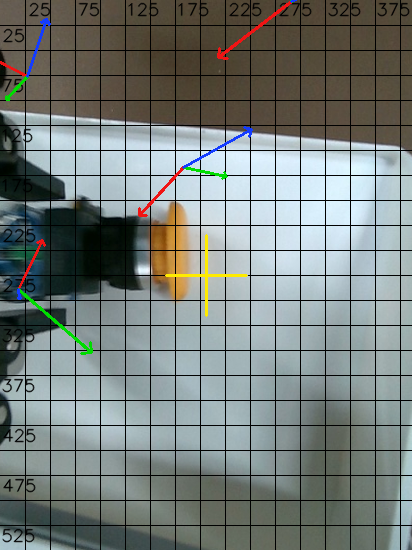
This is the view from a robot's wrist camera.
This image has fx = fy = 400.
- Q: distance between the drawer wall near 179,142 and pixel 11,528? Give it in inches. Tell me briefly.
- The 3D distance between the drawer wall near 179,142 and pixel 11,528 comes to 6.2 inches.
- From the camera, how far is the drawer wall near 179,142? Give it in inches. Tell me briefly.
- The distance between the lens and the drawer wall near 179,142 is 6.8 inches.
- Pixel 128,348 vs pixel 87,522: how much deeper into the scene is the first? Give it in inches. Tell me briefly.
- Pixel 128,348 sits deeper in the scene than pixel 87,522, by 1.7 inches.
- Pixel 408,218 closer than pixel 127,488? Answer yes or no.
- Yes.
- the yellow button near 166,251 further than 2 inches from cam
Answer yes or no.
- Yes.
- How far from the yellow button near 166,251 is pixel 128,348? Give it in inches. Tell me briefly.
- The vector from pixel 128,348 to the yellow button near 166,251 has a length of 2.3 inches.
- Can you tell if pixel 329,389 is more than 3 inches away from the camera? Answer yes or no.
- Yes.
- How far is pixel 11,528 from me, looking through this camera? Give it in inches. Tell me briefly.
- The distance between the lens and pixel 11,528 is 4.9 inches.
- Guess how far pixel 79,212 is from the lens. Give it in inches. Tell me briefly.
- Pixel 79,212 appears at a camera distance of 5.5 inches.
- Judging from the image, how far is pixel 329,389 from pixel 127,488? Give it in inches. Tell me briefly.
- The real-world distance between pixel 329,389 and pixel 127,488 is approximately 3.9 inches.
